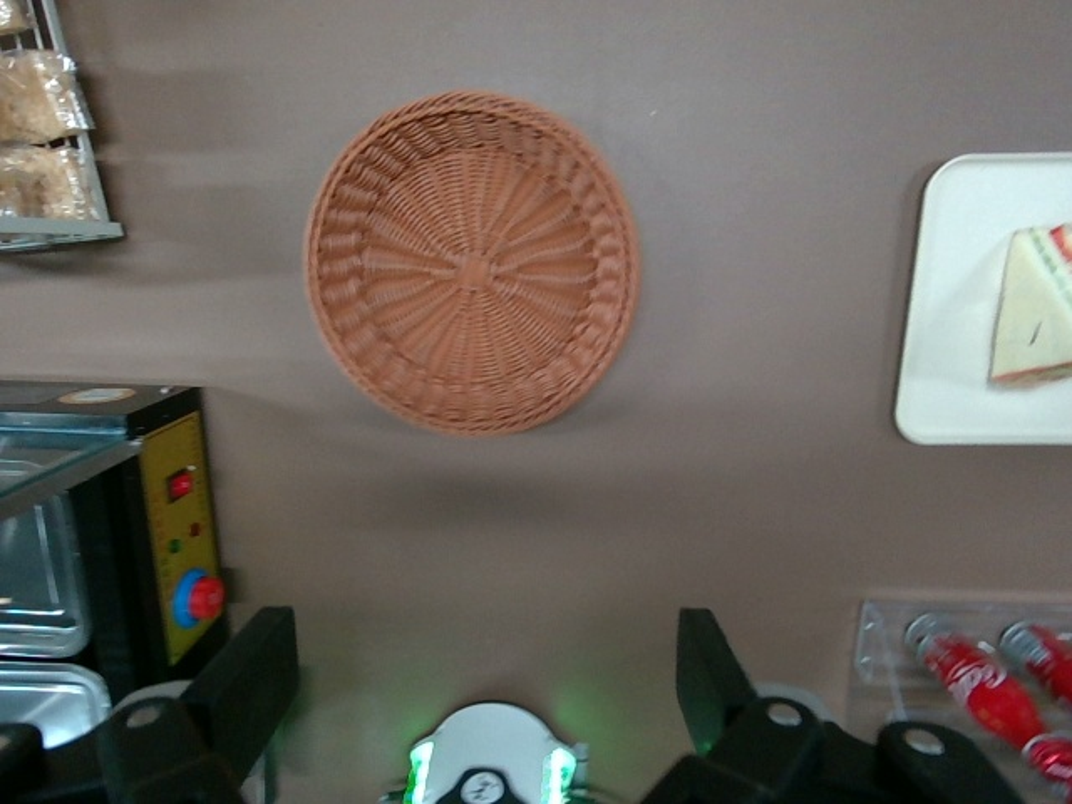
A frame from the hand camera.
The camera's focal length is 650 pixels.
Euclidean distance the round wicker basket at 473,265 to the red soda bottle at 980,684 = 60.5 cm
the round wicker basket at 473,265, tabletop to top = 5.7 cm
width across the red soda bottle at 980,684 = 5.2 cm
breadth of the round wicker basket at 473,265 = 28.9 cm
